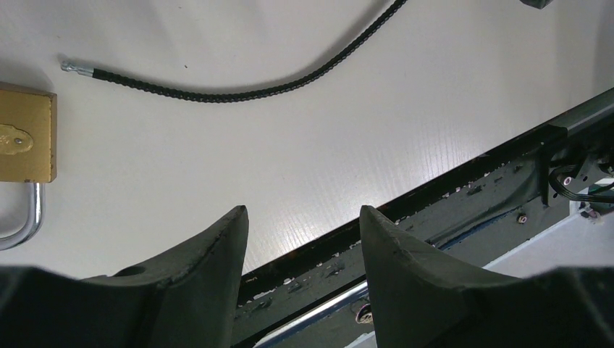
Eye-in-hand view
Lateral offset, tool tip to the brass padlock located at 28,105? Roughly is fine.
14 cm to the left
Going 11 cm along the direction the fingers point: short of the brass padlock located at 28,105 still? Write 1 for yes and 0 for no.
0
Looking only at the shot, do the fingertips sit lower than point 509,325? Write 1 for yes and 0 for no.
0
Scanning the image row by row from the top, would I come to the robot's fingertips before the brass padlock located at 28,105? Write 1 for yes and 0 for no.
0
